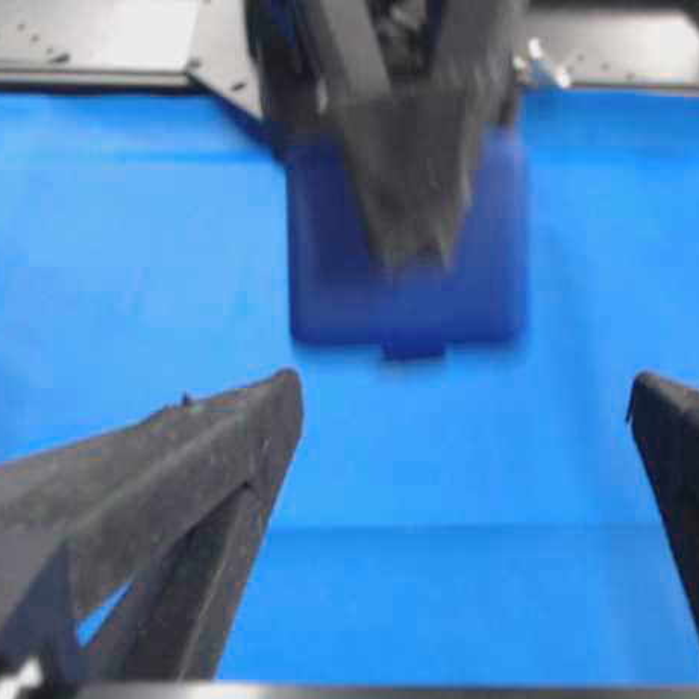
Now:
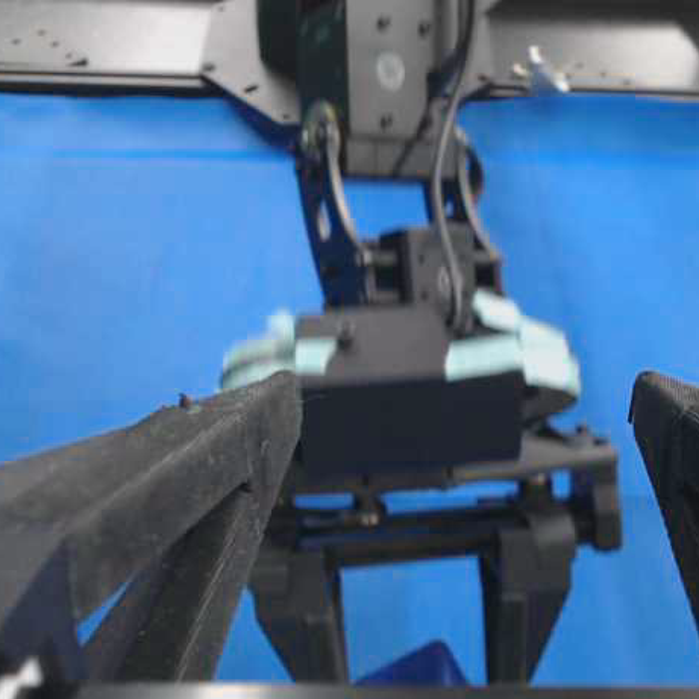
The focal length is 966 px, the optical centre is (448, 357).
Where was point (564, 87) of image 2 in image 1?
[565, 81]
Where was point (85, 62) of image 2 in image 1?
[67, 59]
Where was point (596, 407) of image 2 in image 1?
[598, 423]
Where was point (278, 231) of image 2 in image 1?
[266, 237]
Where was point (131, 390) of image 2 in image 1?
[112, 409]
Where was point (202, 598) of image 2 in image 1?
on the gripper
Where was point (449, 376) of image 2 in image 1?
moved
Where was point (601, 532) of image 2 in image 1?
moved
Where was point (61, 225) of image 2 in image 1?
[41, 232]
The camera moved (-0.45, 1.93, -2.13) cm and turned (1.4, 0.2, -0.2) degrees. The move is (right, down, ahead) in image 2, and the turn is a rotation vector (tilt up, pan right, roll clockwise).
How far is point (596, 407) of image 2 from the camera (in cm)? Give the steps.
In image 1: (598, 423)
Lens distortion: small
Corrected for the turn = (598, 423) rotated by (-1.4, -0.2, 0.2) degrees = (595, 447)
Parallax in y = 447 - 407 = 40 px
Pixels from centre = 447 - 357 = 90 px
Depth = (focal length * move down - pixels from centre * move ahead) / parallax = (966 * 1.93 - 90 * (-2.13)) / 40 = (1864.38 - (-191.7)) / 40 = 2056.08 / 40 = 51.4 cm
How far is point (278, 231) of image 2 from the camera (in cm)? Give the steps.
In image 1: (266, 237)
Lens distortion: small
Corrected for the turn = (266, 237) rotated by (-1.4, -0.2, 0.2) degrees = (263, 260)
Parallax in y = 260 - 231 = 29 px
Pixels from centre = 260 - 357 = -97 px
Depth = (focal length * move down - pixels from centre * move ahead) / parallax = (966 * 1.93 - (-97) * (-2.13)) / 29 = (1864.38 - 206.61) / 29 = 1657.77 / 29 = 57.2 cm
